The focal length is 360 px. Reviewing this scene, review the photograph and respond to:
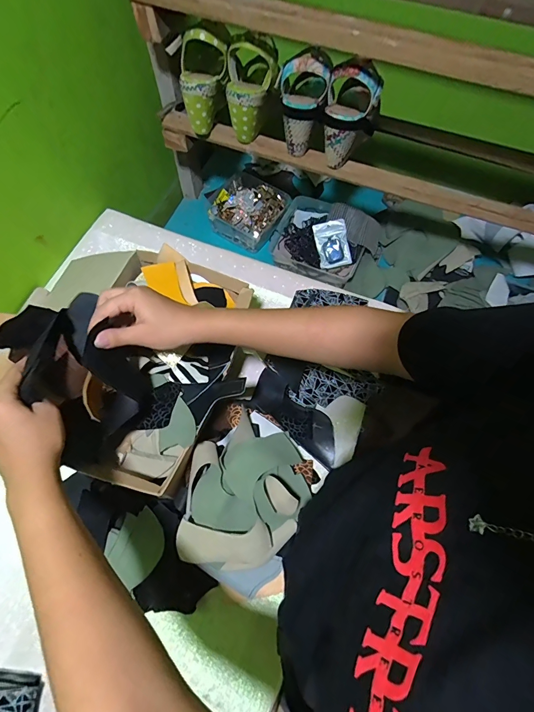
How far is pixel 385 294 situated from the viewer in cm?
81.4

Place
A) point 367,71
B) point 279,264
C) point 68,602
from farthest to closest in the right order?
point 279,264
point 367,71
point 68,602

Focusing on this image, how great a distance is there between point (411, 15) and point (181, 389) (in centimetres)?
63.5

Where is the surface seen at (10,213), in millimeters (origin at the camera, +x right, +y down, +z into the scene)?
(-381, -212, 528)

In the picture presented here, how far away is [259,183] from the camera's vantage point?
861mm

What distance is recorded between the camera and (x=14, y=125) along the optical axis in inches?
19.20

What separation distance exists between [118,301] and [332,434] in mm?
370

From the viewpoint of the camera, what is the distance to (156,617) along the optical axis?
46.0 centimetres

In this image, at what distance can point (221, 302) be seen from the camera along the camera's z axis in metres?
0.549

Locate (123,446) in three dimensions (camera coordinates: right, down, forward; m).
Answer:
(-0.194, 0.122, 0.481)

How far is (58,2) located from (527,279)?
0.996 m

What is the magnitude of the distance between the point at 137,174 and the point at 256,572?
77.2cm

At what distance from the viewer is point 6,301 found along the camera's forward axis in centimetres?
56.3

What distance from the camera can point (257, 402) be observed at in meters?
0.570

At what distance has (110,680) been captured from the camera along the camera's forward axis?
0.730ft

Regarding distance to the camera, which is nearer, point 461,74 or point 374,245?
point 461,74

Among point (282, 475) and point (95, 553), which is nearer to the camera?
point (95, 553)

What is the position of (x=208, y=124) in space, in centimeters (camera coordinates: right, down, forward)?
(-10.3, -41.1, 63.3)

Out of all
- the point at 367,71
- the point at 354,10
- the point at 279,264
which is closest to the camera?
the point at 367,71

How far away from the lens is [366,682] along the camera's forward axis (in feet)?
0.567

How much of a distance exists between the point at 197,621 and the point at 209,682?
0.214 feet

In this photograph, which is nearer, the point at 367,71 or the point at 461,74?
the point at 461,74

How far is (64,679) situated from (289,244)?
2.515ft
